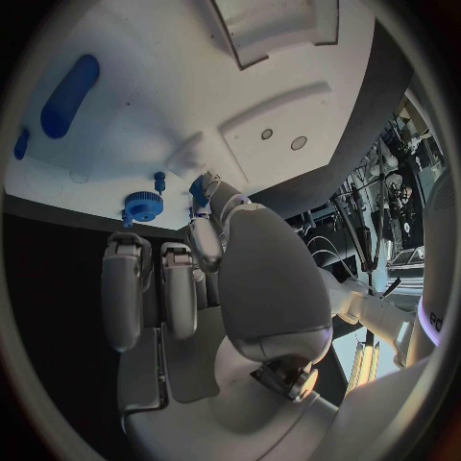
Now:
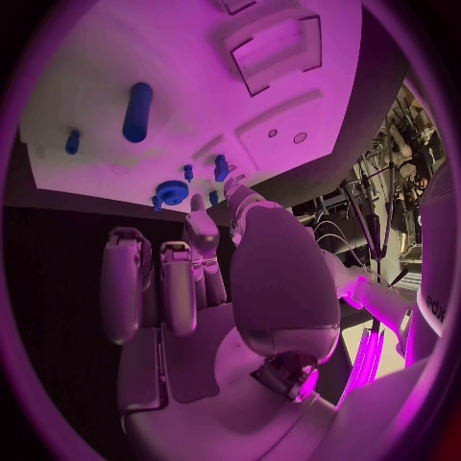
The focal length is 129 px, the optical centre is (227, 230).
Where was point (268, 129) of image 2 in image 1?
[261, 128]
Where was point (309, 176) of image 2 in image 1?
[302, 189]
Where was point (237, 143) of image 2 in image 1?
[221, 146]
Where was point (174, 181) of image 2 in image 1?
[145, 193]
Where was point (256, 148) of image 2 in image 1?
[246, 153]
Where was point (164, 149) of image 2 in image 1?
[127, 151]
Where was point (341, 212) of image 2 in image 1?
[329, 225]
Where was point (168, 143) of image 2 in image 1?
[131, 143]
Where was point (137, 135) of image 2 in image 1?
[59, 128]
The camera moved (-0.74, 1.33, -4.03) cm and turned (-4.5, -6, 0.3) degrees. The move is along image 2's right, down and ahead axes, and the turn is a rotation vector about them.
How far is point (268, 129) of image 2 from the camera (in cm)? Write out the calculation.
Match in image 1: (261, 128)
Lens distortion: too large to triangulate
Depth by eye: about 13.6 cm
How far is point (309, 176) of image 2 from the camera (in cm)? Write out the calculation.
Match in image 1: (302, 189)
Lens distortion: too large to triangulate
Depth by eye: about 31.3 cm
